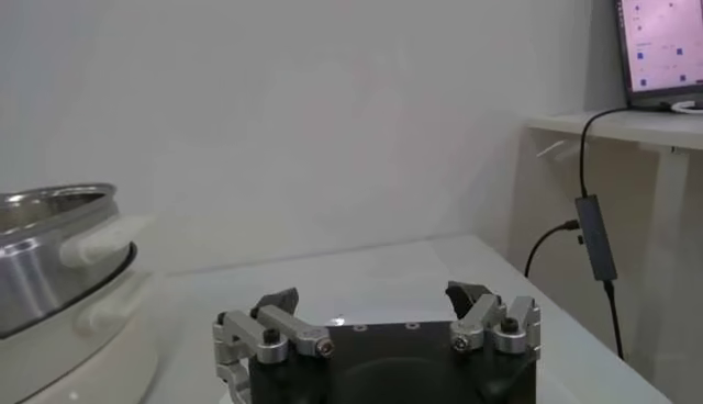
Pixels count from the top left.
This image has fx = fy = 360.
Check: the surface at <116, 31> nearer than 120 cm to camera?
yes

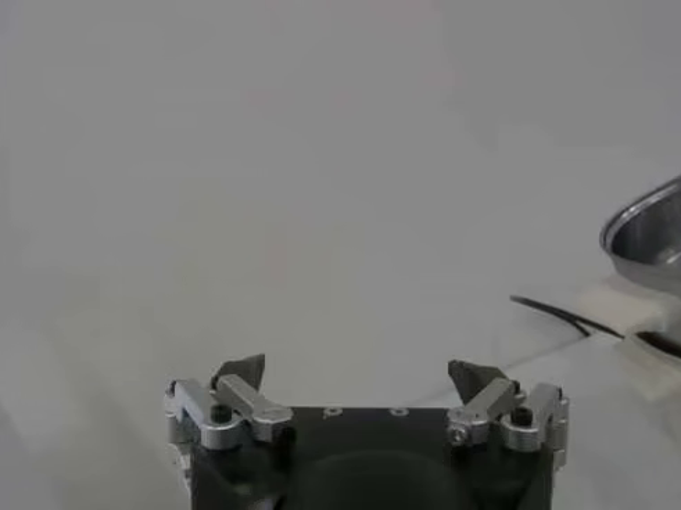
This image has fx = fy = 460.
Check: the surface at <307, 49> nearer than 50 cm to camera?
no

